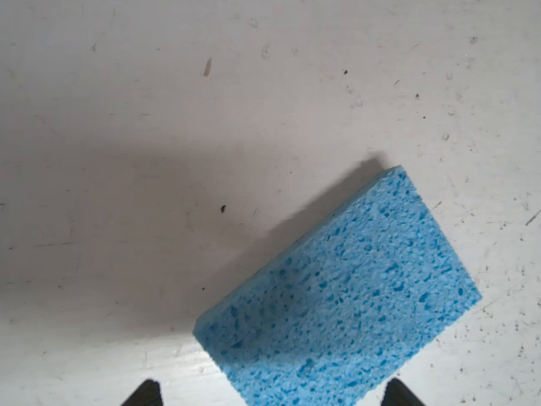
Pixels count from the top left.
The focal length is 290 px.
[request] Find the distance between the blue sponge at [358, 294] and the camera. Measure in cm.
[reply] Roughly 14 cm from the viewpoint.
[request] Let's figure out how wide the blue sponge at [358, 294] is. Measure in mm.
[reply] I'd put it at 77 mm.
